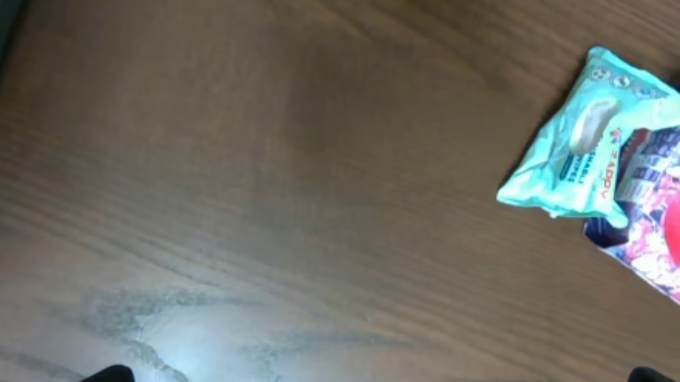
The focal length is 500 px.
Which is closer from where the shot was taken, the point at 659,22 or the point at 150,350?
the point at 150,350

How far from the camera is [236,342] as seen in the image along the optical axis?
0.317 meters

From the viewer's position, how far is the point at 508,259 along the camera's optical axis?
1.109ft

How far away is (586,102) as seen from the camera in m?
0.309

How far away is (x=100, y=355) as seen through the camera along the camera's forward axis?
0.309m

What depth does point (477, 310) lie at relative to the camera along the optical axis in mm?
335

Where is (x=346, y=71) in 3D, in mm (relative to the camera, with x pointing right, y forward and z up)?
(5, 329, 77)

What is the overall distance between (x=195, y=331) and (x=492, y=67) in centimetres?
26.1

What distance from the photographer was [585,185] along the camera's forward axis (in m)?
0.295

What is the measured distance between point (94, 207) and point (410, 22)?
0.230 meters

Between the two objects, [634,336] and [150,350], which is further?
[634,336]

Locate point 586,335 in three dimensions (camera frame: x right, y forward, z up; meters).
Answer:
(0.179, 0.343, -0.104)

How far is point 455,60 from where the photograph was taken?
1.106 ft

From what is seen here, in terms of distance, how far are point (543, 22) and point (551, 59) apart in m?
0.026

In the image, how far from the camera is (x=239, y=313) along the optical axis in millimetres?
318

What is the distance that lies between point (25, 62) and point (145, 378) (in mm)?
201

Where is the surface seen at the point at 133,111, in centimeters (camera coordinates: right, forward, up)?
(-12.4, 31.5, 4.7)

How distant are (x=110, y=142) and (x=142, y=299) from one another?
0.097 meters

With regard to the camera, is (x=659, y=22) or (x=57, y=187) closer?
(x=57, y=187)

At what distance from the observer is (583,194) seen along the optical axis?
0.972 ft

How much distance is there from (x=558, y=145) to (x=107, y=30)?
0.289 m
